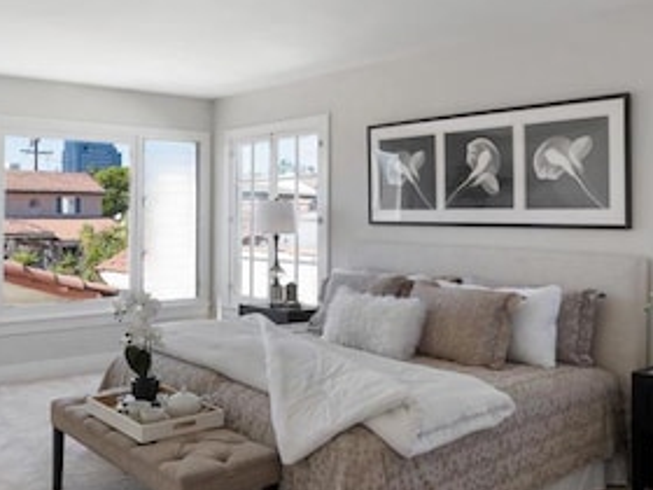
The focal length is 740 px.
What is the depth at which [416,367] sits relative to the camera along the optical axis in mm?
3498

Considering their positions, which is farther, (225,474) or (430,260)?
(430,260)

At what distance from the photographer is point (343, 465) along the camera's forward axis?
102 inches

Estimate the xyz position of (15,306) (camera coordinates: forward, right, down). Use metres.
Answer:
(5.70, -2.49, 0.49)

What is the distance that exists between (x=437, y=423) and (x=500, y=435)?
1.41ft

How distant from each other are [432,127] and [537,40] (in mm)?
835

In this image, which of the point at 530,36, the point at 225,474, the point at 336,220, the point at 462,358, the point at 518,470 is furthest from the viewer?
the point at 336,220

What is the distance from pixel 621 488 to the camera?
12.3ft

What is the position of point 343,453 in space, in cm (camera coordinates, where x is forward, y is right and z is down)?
(262, 6, 74)

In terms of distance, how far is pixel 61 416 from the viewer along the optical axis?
10.9 feet

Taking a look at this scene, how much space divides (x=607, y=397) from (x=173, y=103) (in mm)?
4465

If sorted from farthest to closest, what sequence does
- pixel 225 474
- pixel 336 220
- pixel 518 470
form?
pixel 336 220, pixel 518 470, pixel 225 474

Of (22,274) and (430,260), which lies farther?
(22,274)

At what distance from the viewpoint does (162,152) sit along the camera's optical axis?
654cm

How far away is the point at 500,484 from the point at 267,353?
110 cm

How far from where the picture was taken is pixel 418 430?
2712mm

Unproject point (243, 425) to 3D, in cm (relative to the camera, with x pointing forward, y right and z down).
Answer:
(305, -35, 76)

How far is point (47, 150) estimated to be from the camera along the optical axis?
230 inches

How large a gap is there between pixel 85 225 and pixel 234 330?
2.59 metres

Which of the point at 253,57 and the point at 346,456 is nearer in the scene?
the point at 346,456

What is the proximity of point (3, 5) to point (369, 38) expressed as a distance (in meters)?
2.13

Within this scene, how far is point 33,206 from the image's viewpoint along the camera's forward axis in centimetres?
576

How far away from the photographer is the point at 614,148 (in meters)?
4.04
